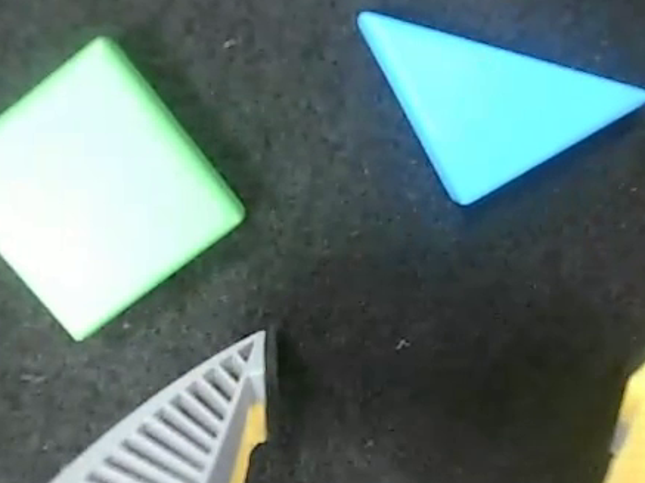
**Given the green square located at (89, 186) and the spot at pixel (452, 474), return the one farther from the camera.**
It's the spot at pixel (452, 474).

